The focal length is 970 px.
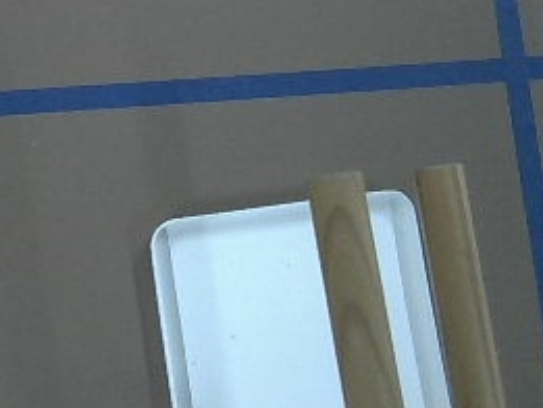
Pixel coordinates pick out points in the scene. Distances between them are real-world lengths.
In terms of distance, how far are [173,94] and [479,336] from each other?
156mm

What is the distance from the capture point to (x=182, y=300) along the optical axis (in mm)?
379

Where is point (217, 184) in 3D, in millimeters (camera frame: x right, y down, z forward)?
(-21, -8, 387)

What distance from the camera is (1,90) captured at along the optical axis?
0.370 metres

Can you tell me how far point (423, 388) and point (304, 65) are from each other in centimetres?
13.6

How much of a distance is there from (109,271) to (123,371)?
0.038 meters

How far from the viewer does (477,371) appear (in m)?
0.296

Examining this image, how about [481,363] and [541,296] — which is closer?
[481,363]

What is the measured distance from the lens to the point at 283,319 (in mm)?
389

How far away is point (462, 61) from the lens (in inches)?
16.41

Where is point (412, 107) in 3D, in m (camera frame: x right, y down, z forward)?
(0.057, -0.040, 0.409)

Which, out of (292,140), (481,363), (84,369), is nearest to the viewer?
(481,363)

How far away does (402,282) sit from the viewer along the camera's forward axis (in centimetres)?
40.1

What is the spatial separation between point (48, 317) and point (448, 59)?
195 mm

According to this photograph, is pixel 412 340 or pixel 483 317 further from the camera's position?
pixel 412 340

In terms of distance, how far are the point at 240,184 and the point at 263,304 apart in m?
0.048

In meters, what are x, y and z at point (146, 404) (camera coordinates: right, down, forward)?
(-0.048, 0.077, 0.374)

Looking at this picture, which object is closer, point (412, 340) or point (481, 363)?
point (481, 363)

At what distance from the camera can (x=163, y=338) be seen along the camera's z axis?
377 millimetres

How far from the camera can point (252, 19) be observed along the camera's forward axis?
39.7 cm

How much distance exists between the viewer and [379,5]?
0.410 m

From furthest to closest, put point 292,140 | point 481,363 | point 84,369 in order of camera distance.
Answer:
point 292,140, point 84,369, point 481,363

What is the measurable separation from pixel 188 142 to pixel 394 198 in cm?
8.6
